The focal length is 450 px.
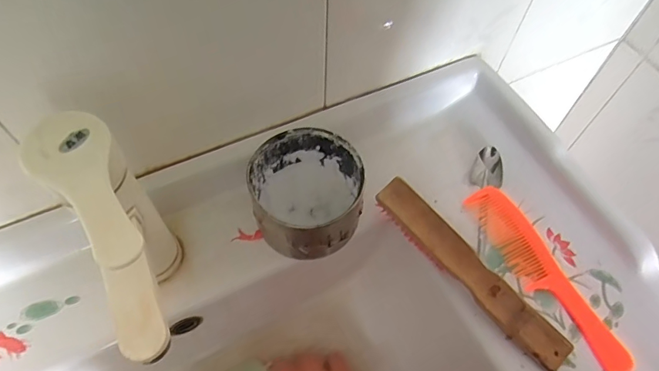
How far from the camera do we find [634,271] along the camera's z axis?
16.10 inches

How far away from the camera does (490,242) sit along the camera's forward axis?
44.2 cm

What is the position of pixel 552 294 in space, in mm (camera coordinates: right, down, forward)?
(204, 100, 416)

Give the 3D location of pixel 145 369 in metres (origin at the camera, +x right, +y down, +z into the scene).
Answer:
(-0.189, 0.189, 0.467)

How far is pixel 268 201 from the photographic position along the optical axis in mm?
438

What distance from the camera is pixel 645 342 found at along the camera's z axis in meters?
0.40

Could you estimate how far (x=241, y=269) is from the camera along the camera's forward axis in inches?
17.33

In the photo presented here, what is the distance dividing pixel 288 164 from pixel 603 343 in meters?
0.33

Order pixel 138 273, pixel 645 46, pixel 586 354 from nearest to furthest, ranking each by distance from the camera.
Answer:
pixel 138 273, pixel 586 354, pixel 645 46

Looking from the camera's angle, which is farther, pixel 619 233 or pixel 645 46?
pixel 645 46

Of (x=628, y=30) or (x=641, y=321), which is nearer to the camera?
(x=641, y=321)

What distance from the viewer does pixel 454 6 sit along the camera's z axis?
47.4cm

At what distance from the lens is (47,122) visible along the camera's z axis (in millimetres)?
269

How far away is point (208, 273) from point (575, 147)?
27.09 inches

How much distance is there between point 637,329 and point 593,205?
0.373 ft

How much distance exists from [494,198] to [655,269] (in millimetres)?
149

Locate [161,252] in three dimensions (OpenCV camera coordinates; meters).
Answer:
(-0.143, 0.057, 0.388)

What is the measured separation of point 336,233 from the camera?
39.5 cm

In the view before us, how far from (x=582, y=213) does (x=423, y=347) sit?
201 millimetres

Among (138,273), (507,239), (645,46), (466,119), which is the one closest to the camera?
(138,273)

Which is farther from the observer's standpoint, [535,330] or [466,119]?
[466,119]

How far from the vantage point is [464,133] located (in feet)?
1.66

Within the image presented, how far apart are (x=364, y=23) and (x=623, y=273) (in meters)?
0.38
